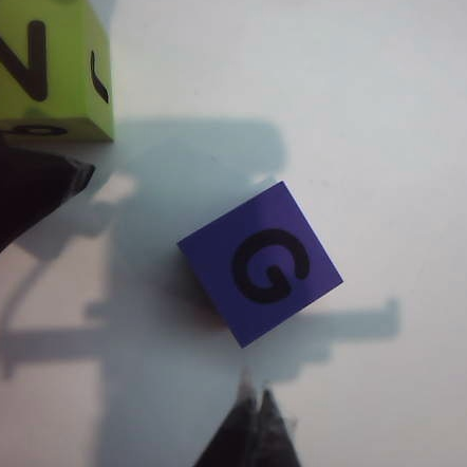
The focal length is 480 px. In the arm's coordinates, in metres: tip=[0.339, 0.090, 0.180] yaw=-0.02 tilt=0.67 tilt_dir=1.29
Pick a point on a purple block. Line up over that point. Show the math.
Purple block: pixel (259, 260)
Going straight down, the gripper lands at: (233, 325)
Gap right in the picture ≈ 0.009 m
Gap up in the picture ≈ 0.026 m
Picture right, in the arm's axes = (cos(yaw), sin(yaw)) = (cos(-0.02), sin(-0.02)) = (1.000, -0.020)
Picture up, in the arm's axes = (-sin(yaw), cos(yaw)) = (0.020, 1.000)
Move = gap right × picture right + gap up × picture up = 0.009 × (1.000, -0.020) + 0.026 × (0.020, 1.000) = (0.010, 0.026) m
Target = tip + move = (0.339, 0.090) + (0.010, 0.026) = (0.349, 0.116) m
Distance to move = √(0.010² + 0.026²) = 0.028 m
Lined up before the move (within 0.02 m)? 0.028 ≥ 0.02, so no
